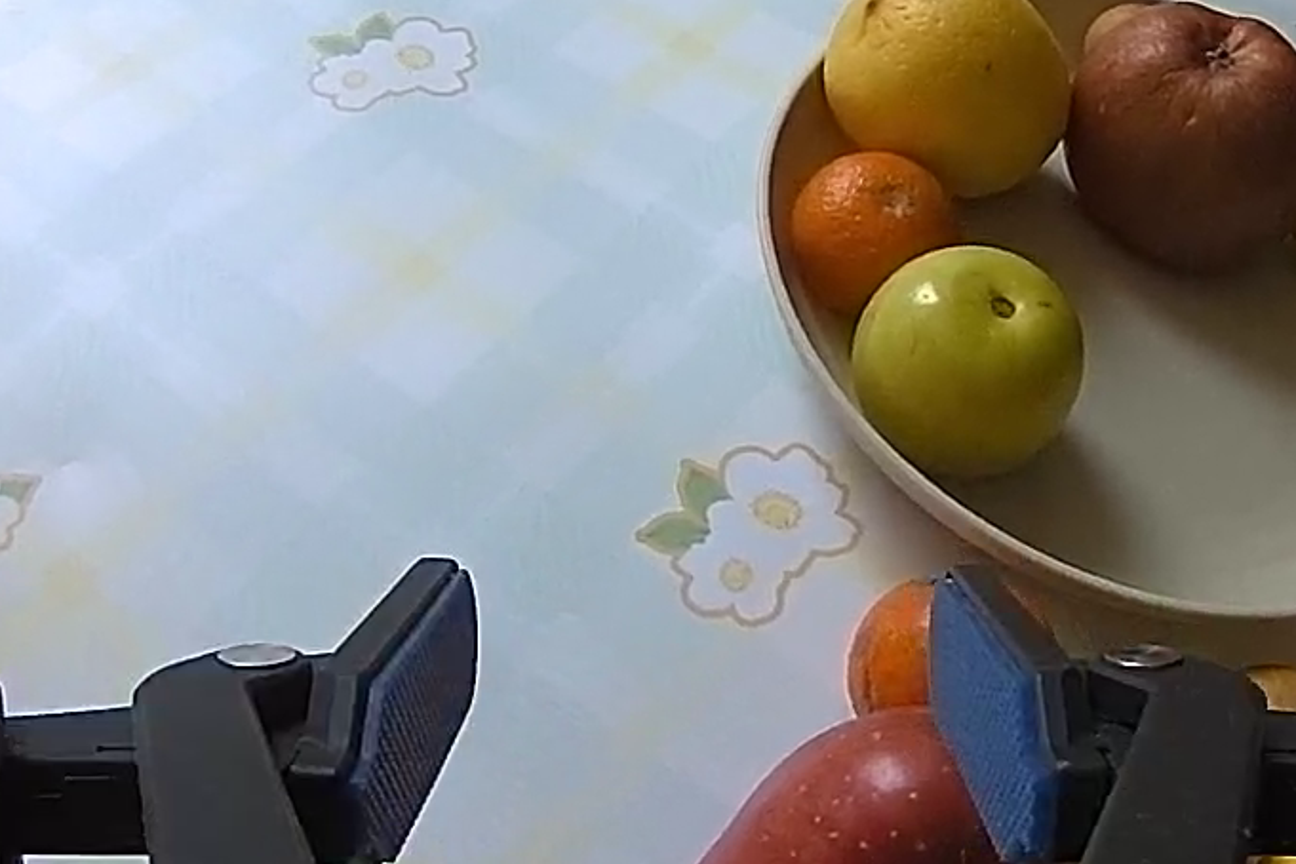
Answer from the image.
Turning the image 90 degrees counterclockwise, in which half would the yellow citrus fruit near (948, 73) land, top or bottom?
Top.
To spot the yellow citrus fruit near (948, 73) near the beginning of an edge-to-edge sweep of the photo, should the sweep begin at the left or right edge?
Right.
